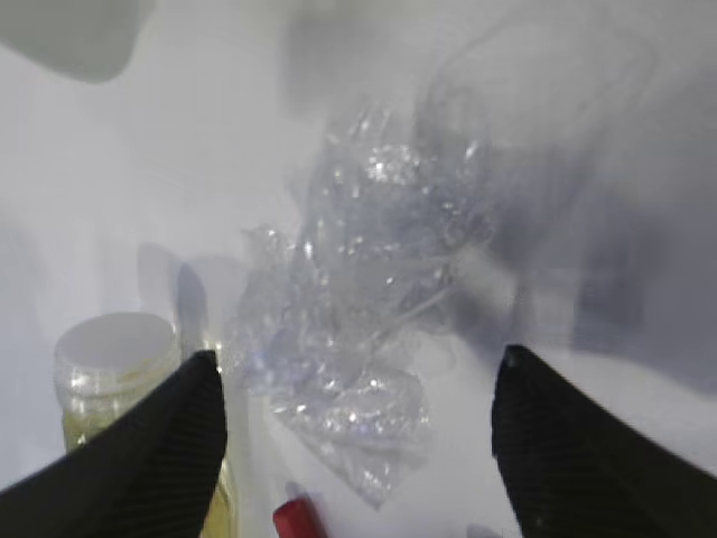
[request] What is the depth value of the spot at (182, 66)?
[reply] 18.6 cm.
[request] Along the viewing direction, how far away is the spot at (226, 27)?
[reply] 17.0 cm.
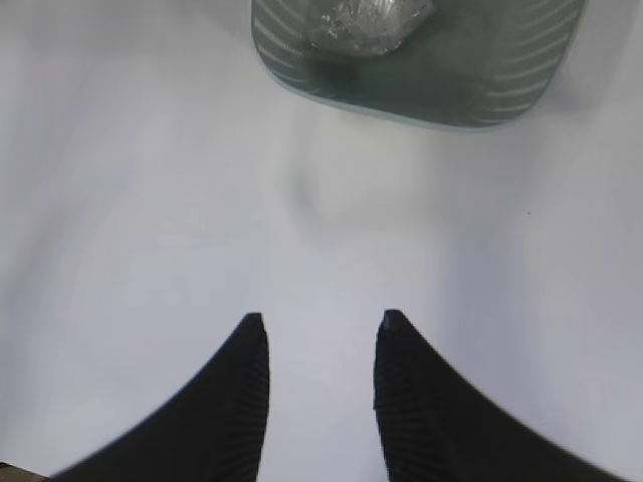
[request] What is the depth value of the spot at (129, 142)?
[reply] 34.6 cm.
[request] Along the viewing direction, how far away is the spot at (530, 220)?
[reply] 32.1 cm.
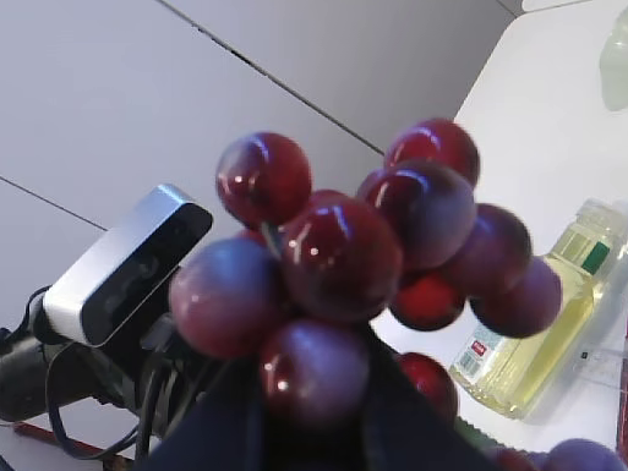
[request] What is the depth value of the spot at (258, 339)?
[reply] 9.5 cm.
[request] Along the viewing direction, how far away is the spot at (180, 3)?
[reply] 110.4 cm.
